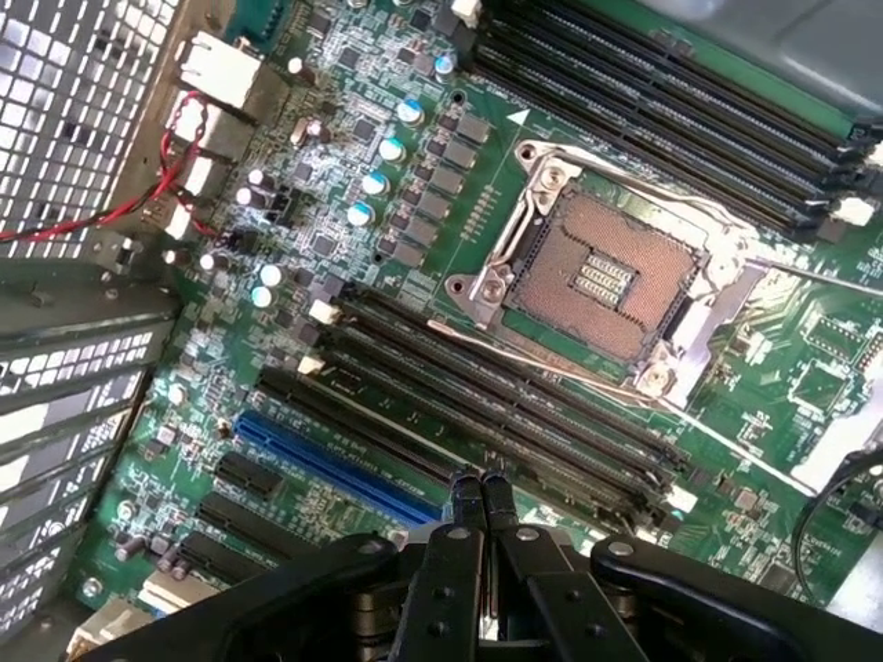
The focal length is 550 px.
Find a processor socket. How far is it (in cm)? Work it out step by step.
Location: (604, 279)
Endpoints: (532, 242), (672, 315)
Size in the image = sqrt((672 - 532)^2 + (315 - 242)^2) = 158 px
True size: about 5.8 cm
Distance = focal length * true size / size in the image = 550 * 5.8 / 158 = 20.2 cm
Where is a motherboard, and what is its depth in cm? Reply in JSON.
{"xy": [498, 228], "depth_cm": 20.4}
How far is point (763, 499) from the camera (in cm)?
21.0
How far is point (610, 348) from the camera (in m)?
0.20
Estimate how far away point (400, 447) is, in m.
0.21
